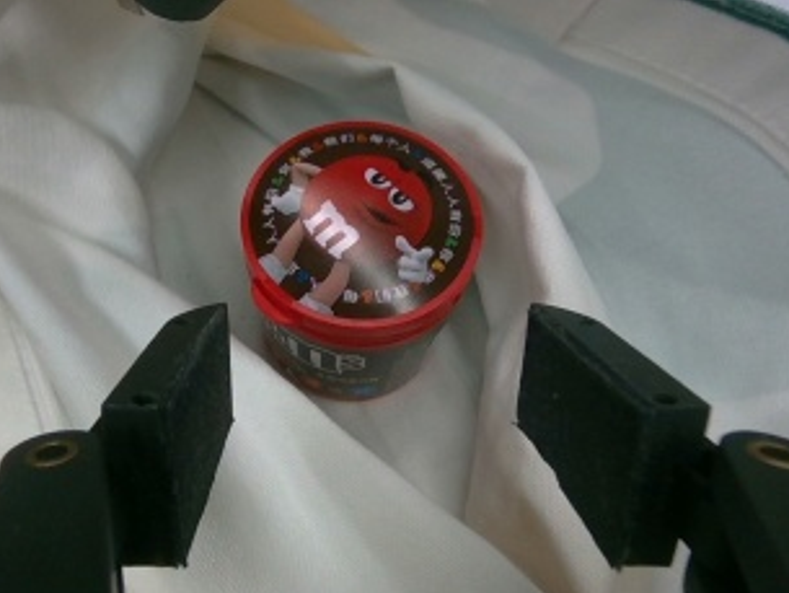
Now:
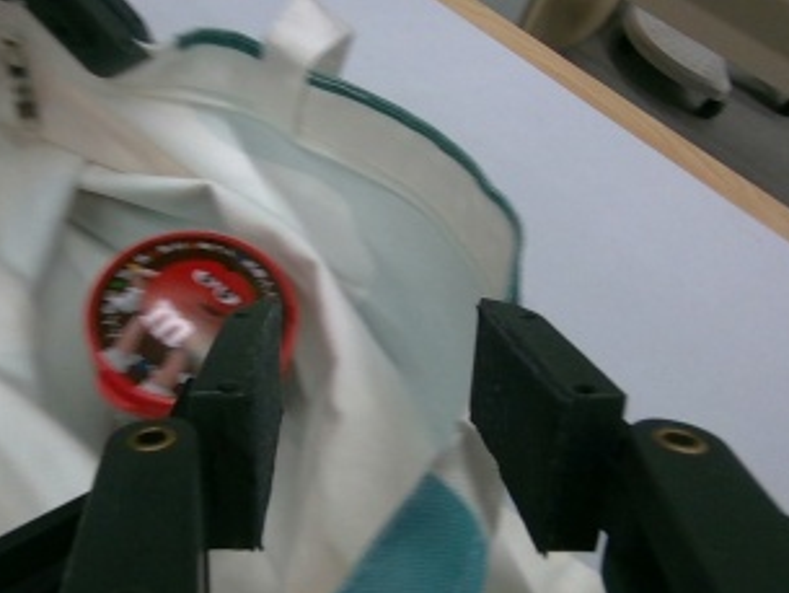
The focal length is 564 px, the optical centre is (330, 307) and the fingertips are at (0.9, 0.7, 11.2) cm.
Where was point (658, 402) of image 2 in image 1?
out of view
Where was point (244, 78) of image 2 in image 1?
out of view
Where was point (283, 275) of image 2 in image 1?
[467, 180]
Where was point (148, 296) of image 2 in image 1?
[310, 196]
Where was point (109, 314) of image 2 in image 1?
[267, 216]
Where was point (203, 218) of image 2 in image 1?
[380, 106]
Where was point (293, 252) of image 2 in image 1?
[493, 154]
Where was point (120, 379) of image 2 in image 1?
[274, 289]
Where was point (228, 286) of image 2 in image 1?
[402, 189]
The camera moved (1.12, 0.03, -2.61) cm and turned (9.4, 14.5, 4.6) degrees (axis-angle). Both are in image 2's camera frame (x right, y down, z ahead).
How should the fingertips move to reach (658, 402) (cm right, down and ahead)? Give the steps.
Same point in image 1: out of view, so can't triangulate
Estimated depth ≈ 27.8 cm
Right of the camera = (x − centre x) × depth ÷ focal length = (658 − 330) × 27.8 ÷ 564 = 16.2 cm
Down from the camera = (y − centre y) × depth ÷ focal length = (402 − 307) × 27.8 ÷ 564 = 4.7 cm
Offset = (right, down, depth) − fingertips = (16.2, 4.7, 27.8) − (0.9, 0.7, 11.2) = (15.3, 4.0, 16.6) cm
Between the fingers? no
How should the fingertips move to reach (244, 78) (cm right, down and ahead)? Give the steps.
Same point in image 1: out of view, so can't triangulate
Estimated depth ≈ 21.6 cm
Right of the camera = (x − centre x) × depth ÷ focal length = (244 − 330) × 21.6 ÷ 564 = -3.3 cm
Down from the camera = (y − centre y) × depth ÷ focal length = (78 − 307) × 21.6 ÷ 564 = -8.8 cm
Offset = (right, down, depth) − fingertips = (-3.3, -8.8, 21.6) − (0.9, 0.7, 11.2) = (-4.2, -9.5, 10.4) cm
Between the fingers? no
